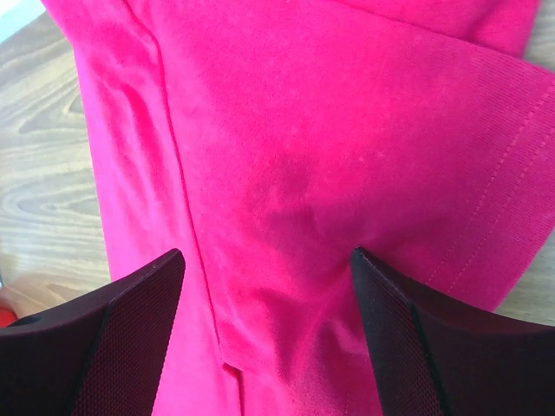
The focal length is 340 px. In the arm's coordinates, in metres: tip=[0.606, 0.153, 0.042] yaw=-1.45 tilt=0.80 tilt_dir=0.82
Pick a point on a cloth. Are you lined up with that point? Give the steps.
Cloth: pixel (272, 138)
Going straight down, the gripper lands at: (280, 246)
Gap right in the picture ≈ -0.006 m
Gap up in the picture ≈ 0.049 m
Picture right, in the arm's axes = (cos(yaw), sin(yaw)) = (cos(-1.45), sin(-1.45)) = (0.121, -0.993)
Picture up, in the arm's axes = (-sin(yaw), cos(yaw)) = (0.993, 0.121)
Move = gap right × picture right + gap up × picture up = -0.006 × (0.121, -0.993) + 0.049 × (0.993, 0.121) = (0.048, 0.012) m
Goal = tip + move = (0.606, 0.153) + (0.048, 0.012) = (0.654, 0.165) m
Distance to move = √(0.048² + 0.012²) = 0.049 m
Lined up (within 0.02 m)? 0.049 ≥ 0.02, so no
